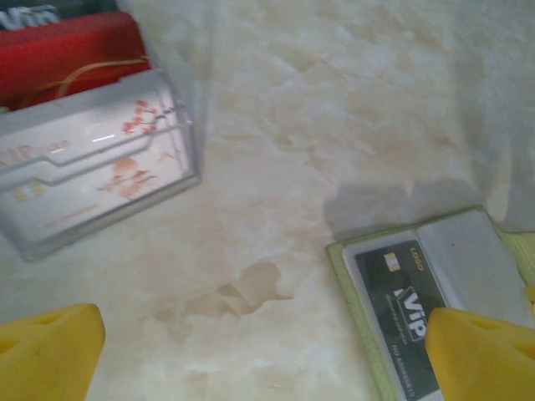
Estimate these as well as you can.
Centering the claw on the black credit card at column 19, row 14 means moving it 0.12 m to the left and 0.08 m up.
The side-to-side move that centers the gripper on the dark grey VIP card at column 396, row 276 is 0.08 m to the right.
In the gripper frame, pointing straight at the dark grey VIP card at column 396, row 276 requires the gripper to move down.
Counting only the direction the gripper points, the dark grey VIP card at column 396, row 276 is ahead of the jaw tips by 0.10 m.
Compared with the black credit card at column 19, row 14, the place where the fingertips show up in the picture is lower.
